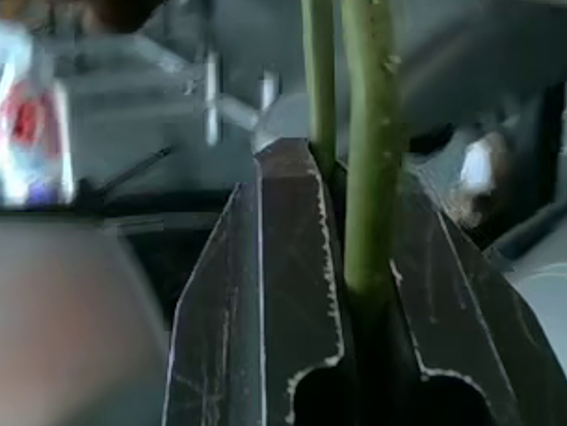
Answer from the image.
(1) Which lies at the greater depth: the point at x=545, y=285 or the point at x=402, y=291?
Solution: point at x=545, y=285
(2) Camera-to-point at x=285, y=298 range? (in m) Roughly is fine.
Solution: 0.06
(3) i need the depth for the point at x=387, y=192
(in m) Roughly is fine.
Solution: 0.06
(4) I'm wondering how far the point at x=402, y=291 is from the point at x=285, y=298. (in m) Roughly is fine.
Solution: 0.01
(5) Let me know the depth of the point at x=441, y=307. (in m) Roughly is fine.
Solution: 0.06
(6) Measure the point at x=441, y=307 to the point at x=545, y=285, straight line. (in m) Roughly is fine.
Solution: 0.27
